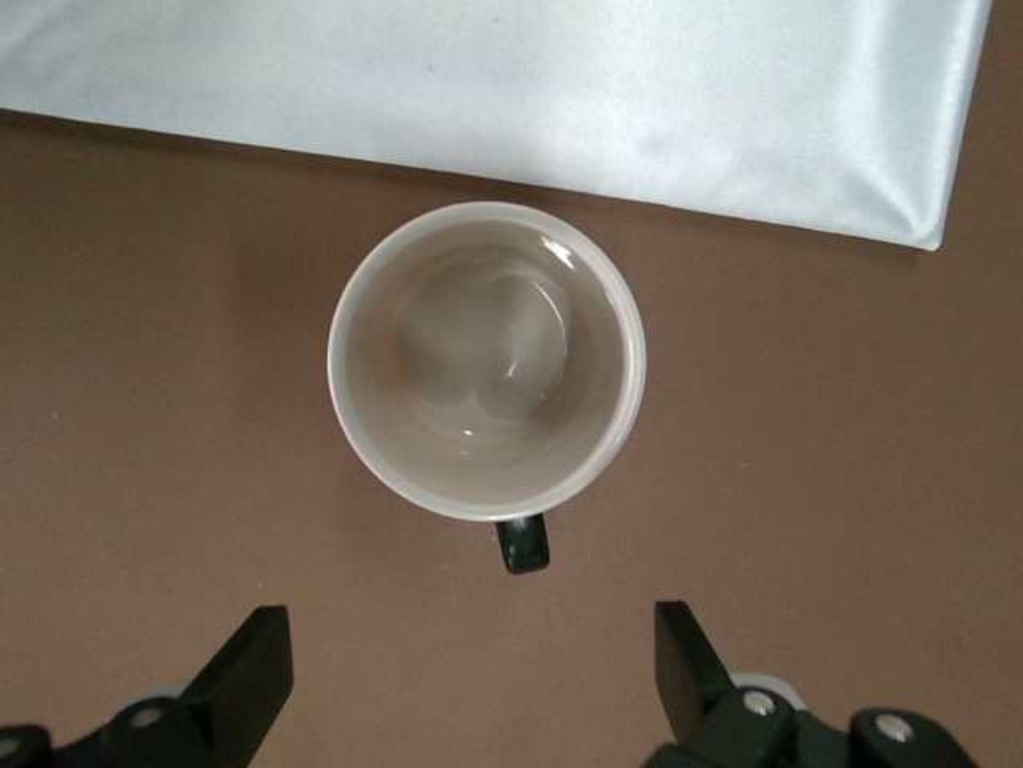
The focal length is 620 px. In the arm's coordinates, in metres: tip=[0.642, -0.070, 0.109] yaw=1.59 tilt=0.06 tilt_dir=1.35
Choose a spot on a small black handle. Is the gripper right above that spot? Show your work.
Small black handle: at (523, 536)
Spot straight below the gripper: (474, 486)
Error right in the picture ~ 0.017 m
Error up in the picture ~ 0.002 m
Picture right, in the arm's axes = (cos(yaw), sin(yaw)) = (cos(1.59), sin(1.59)) = (-0.019, 1.000)
Picture up, in the arm's axes = (-sin(yaw), cos(yaw)) = (-1.000, -0.019)
Move = error right * picture right + error up * picture up = 0.017 * (-0.019, 1.000) + 0.002 * (-1.000, -0.019) = (-0.002, 0.017) m
New position = tip + move = (0.642, -0.070) + (-0.002, 0.017) = (0.640, -0.053) m
Distance to move = sqrt((-0.002)**2 + 0.017**2) = 0.017 m
Lined up (within 0.02 m)? 0.017 < 0.02, so yes
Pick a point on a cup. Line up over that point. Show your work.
Cup: at (488, 348)
Spot straight below the gripper: (474, 486)
Error right in the picture ~ 0.007 m
Error up in the picture ~ 0.062 m
Picture right, in the arm's axes = (cos(yaw), sin(yaw)) = (cos(1.59), sin(1.59)) = (-0.019, 1.000)
Picture up, in the arm's axes = (-sin(yaw), cos(yaw)) = (-1.000, -0.019)
Move = error right * picture right + error up * picture up = 0.007 * (-0.019, 1.000) + 0.062 * (-1.000, -0.019) = (-0.062, 0.006) m
New position = tip + move = (0.642, -0.070) + (-0.062, 0.006) = (0.580, -0.064) m
Distance to move = sqrt((-0.062)**2 + 0.006**2) = 0.062 m
Already lined up (within 0.02 m)? 0.062 >= 0.02, so no
